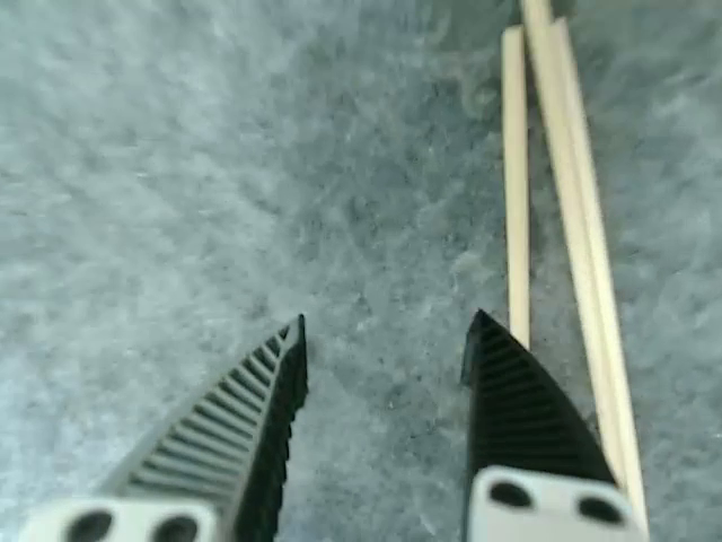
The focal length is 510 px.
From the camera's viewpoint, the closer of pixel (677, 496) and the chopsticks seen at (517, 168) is the chopsticks seen at (517, 168).
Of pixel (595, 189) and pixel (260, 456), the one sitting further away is pixel (595, 189).
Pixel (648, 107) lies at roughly 12.3 centimetres from the camera.
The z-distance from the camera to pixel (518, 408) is 9.6 centimetres.
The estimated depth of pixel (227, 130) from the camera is 12.9 centimetres.
